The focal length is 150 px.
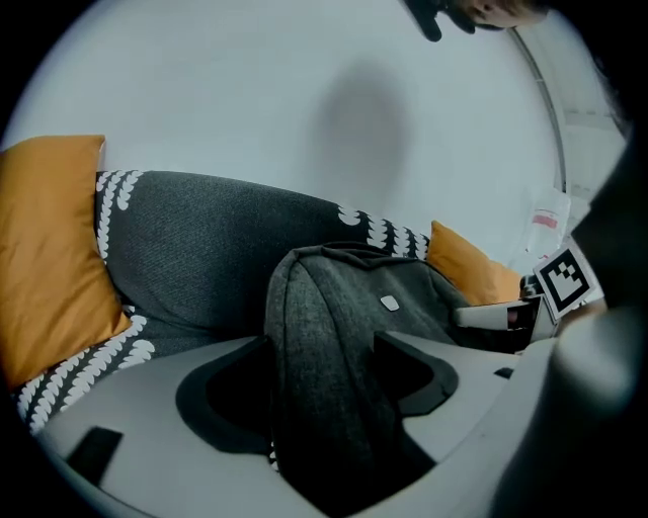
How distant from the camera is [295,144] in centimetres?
25.5

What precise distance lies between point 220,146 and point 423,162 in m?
0.478

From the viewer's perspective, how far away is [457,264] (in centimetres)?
26.3

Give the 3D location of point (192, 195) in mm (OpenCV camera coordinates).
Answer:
(-228, -111, 205)

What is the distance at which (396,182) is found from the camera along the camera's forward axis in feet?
1.067

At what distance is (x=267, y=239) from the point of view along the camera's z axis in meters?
0.228

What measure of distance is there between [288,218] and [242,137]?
0.641ft

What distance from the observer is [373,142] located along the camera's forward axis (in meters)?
0.280

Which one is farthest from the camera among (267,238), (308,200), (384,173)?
(384,173)

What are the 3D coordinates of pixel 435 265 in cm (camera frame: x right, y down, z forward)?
(24.7, 1.4, 29.4)

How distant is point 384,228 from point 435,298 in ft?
0.583

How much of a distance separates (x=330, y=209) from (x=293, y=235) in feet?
0.284

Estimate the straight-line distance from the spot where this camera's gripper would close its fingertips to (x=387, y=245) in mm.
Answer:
241

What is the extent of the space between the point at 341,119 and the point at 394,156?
0.146 metres

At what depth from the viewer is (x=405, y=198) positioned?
0.346 m

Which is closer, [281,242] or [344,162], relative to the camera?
[281,242]

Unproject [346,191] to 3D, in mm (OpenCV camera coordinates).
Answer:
(49, -147, 313)

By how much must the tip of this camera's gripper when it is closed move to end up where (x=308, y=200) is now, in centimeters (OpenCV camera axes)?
(-3.7, -16.0, 15.5)

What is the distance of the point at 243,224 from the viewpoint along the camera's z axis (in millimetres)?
224

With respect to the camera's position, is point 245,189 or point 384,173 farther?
point 384,173

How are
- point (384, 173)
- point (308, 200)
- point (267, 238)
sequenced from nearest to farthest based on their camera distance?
point (267, 238), point (308, 200), point (384, 173)

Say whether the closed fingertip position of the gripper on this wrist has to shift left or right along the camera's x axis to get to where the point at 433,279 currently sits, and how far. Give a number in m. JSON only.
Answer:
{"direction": "right", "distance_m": 0.152}

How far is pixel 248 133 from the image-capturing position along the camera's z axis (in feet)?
0.745

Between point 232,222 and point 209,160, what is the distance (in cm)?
16.1

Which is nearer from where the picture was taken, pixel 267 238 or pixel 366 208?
pixel 267 238

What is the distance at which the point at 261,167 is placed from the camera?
260 millimetres
